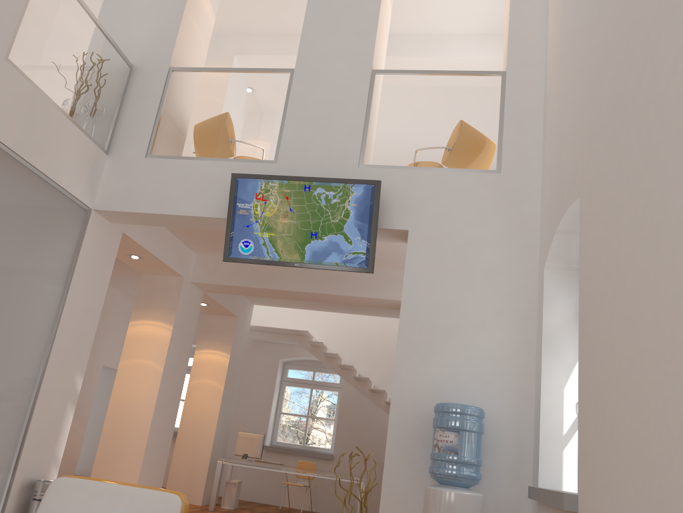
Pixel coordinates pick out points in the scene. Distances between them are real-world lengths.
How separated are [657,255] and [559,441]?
2.62m

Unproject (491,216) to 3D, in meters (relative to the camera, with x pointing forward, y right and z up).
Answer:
(5.20, 1.32, 0.35)

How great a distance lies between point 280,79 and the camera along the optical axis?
20.0 ft

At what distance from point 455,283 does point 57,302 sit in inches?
144

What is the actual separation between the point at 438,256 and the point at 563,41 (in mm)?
1956

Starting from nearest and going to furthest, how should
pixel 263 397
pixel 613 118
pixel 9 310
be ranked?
1. pixel 613 118
2. pixel 9 310
3. pixel 263 397

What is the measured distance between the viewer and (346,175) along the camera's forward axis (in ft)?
18.3

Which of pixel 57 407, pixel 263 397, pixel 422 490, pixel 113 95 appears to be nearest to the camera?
pixel 422 490

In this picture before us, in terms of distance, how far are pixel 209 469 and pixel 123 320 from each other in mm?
3654

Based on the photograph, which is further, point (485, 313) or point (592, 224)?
point (485, 313)

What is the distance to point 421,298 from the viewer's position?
16.6 ft

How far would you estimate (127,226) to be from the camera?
6.54 m

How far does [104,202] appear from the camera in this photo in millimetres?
5900

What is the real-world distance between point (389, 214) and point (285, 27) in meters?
4.91

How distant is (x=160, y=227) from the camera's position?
7250mm

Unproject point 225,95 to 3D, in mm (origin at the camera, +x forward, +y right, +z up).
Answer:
(6128, -1206, 1669)

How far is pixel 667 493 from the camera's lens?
1774 millimetres

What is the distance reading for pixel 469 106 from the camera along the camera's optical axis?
5.63 metres

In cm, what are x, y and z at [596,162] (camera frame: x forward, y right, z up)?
(307, 133, 49)

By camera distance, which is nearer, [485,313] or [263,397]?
[485,313]

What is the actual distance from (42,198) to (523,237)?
4215 mm

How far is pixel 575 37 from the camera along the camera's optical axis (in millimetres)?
3993

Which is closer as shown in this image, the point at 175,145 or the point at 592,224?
the point at 592,224
